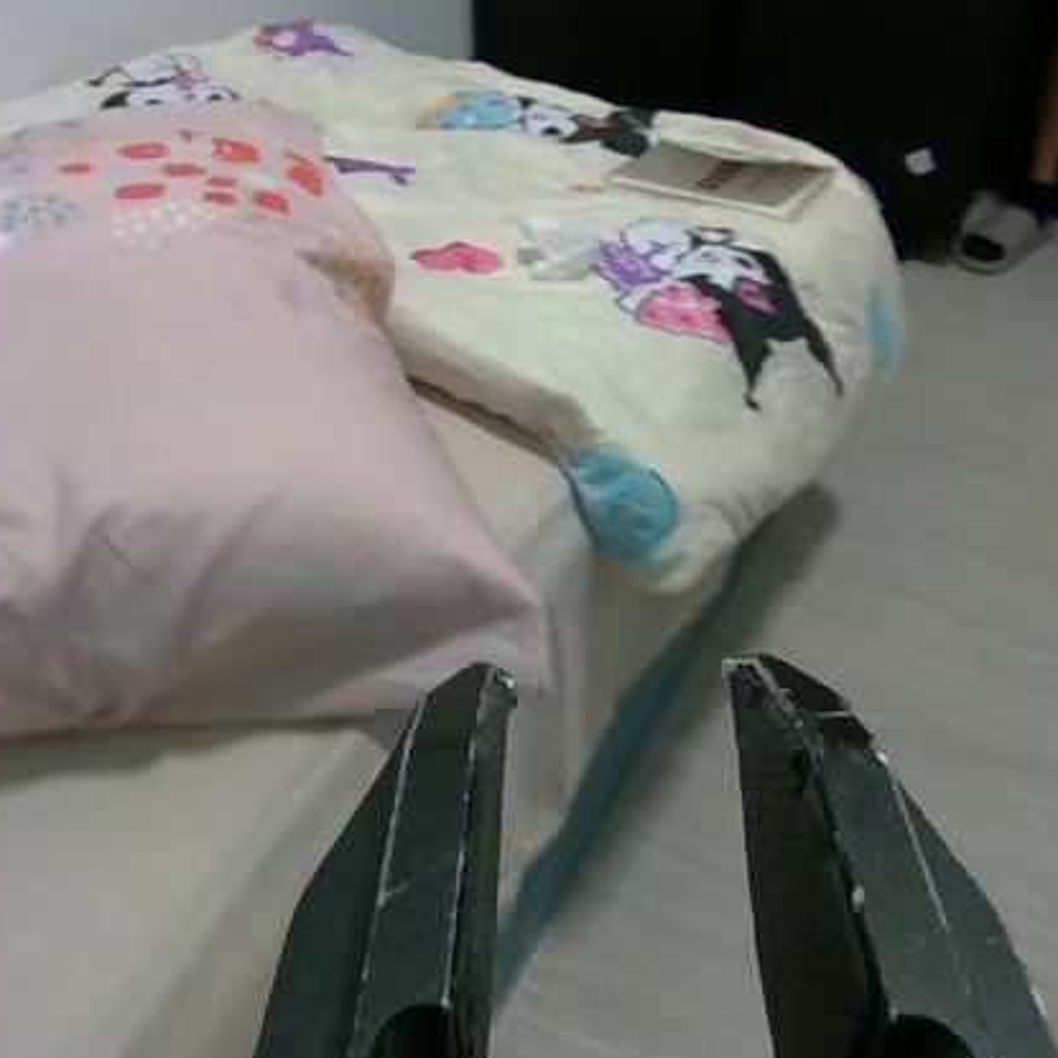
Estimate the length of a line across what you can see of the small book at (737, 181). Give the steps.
Actual size ~ 20.3 cm
Edge pixels: (622, 165), (814, 193)
Size in the image = sqrt((814 - 622)**2 + (193 - 165)**2) = 194 px
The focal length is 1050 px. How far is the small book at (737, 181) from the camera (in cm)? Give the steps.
Depth = focal length * actual size / size in the image = 1050 * 20.3 / 194 = 109.9 cm
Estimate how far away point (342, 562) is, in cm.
49.9
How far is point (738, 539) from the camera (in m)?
0.73
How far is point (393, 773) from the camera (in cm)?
8.9
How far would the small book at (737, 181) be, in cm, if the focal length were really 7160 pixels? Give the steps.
Depth = focal length * actual size / size in the image = 7160 * 20.3 / 194 = 749.2 cm
